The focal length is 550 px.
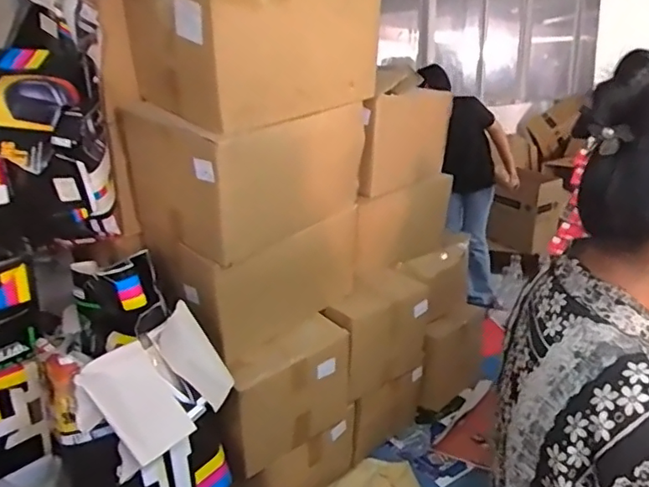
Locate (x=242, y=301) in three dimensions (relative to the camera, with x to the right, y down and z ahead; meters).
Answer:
(-0.212, 0.151, 1.462)

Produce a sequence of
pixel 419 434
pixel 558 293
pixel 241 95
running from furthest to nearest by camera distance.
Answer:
pixel 419 434 > pixel 241 95 > pixel 558 293

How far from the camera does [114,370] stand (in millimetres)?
1103

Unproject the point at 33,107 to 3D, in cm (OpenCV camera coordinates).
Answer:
(-61.0, -28.5, 120.0)

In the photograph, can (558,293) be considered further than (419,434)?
No

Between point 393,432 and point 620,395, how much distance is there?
1.659 meters

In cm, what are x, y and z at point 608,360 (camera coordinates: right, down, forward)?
(27.1, 11.2, 51.2)

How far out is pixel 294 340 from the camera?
1493 mm

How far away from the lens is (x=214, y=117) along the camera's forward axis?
119.5cm

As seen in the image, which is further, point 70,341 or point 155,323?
point 70,341

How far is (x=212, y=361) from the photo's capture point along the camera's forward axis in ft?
4.213

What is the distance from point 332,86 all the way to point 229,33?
1.136 ft

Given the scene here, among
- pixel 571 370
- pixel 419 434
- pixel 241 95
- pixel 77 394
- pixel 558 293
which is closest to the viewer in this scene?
pixel 571 370

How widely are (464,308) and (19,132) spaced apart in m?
1.620

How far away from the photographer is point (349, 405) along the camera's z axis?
1762mm

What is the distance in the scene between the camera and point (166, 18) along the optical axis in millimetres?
1249

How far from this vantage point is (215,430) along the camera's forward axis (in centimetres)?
141.9

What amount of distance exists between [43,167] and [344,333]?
34.71 inches

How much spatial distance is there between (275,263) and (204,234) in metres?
0.204

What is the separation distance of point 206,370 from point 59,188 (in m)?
0.519

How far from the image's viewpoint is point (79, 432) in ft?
3.707

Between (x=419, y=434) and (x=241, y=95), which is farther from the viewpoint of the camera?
(x=419, y=434)

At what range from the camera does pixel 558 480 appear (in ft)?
1.687
